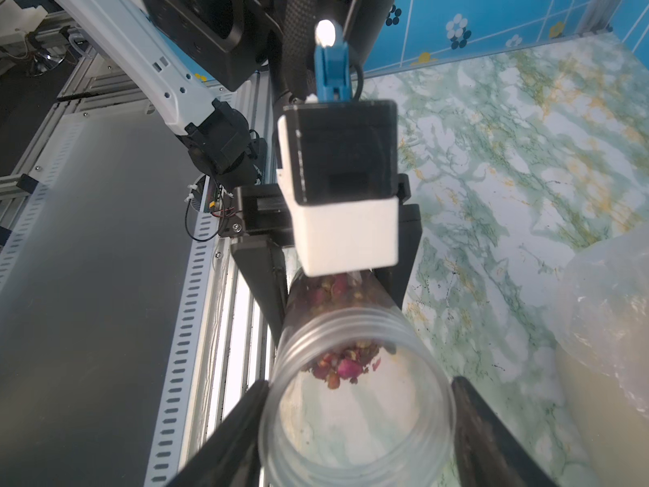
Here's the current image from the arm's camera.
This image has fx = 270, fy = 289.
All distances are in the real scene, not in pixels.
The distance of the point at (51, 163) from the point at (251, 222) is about 72.7 cm.
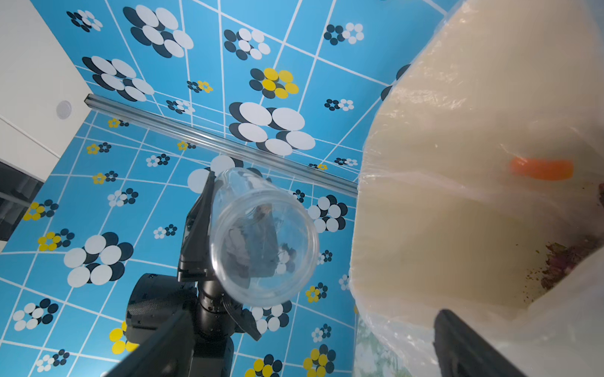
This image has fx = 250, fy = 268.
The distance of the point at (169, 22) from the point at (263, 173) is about 46.3 cm.
